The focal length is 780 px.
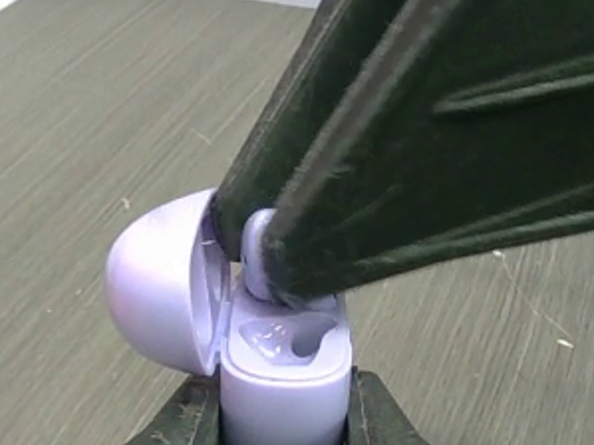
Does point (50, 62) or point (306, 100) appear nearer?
point (306, 100)

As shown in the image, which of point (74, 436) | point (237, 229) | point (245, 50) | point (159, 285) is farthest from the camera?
point (245, 50)

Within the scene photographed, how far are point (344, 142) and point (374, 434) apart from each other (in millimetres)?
42

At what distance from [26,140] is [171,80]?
0.438ft

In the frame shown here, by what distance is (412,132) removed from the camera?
116mm

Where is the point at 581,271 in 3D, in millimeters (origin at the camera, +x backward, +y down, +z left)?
(-458, 29, -167)

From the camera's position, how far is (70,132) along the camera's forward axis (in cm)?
61.2

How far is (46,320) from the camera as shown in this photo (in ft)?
1.467

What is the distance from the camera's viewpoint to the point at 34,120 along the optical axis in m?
0.629

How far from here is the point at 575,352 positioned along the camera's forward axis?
40.7 cm

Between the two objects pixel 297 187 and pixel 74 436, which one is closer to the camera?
pixel 297 187

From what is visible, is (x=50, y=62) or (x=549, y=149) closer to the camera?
(x=549, y=149)

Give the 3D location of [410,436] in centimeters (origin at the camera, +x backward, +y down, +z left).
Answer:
(-10.5, 2.9, -1.6)

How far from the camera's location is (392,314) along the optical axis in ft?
1.434

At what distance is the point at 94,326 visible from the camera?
1.446ft

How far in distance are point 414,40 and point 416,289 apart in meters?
0.348

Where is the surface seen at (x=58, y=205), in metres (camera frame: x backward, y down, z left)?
(-0.536, -0.011, 0.164)

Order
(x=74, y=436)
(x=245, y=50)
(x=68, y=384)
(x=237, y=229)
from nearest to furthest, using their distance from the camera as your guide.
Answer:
(x=237, y=229)
(x=74, y=436)
(x=68, y=384)
(x=245, y=50)

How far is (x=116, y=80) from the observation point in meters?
0.676

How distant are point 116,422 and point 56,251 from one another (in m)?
0.151

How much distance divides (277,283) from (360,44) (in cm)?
5.0

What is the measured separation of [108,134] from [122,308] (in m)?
0.513

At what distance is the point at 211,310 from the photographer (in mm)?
118
